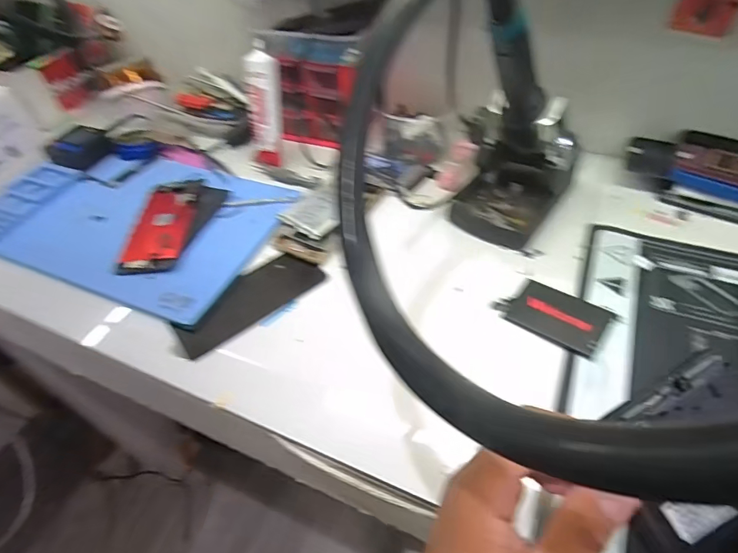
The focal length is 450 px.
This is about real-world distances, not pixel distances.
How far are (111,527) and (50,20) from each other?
108.9 centimetres

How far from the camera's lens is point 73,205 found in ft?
1.928

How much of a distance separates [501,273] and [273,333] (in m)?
0.238

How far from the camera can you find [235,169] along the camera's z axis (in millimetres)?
612

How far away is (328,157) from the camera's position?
622 millimetres

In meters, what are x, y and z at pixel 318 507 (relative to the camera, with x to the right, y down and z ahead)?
(-0.114, 0.518, 1.011)

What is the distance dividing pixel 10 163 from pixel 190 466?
0.762 meters

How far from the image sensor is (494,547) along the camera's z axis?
0.189 meters

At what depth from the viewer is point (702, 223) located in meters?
0.491

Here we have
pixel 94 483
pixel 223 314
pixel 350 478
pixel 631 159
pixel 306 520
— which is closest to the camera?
pixel 350 478

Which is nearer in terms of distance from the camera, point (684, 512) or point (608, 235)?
point (684, 512)

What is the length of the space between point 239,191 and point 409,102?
0.261 metres

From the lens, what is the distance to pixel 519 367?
391 millimetres

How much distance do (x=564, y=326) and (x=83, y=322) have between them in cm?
106.3

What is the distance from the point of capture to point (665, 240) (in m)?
0.480

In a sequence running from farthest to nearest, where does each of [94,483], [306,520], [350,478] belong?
1. [94,483]
2. [306,520]
3. [350,478]

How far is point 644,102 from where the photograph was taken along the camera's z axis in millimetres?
550

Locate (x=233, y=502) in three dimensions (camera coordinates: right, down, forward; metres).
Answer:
(-0.319, 0.533, 1.062)

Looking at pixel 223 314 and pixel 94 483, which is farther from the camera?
pixel 94 483

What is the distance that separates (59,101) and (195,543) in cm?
94.6

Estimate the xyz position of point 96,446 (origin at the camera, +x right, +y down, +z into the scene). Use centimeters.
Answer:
(-67.4, 42.2, 111.7)

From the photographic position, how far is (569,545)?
0.184 metres

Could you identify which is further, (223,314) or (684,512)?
(223,314)
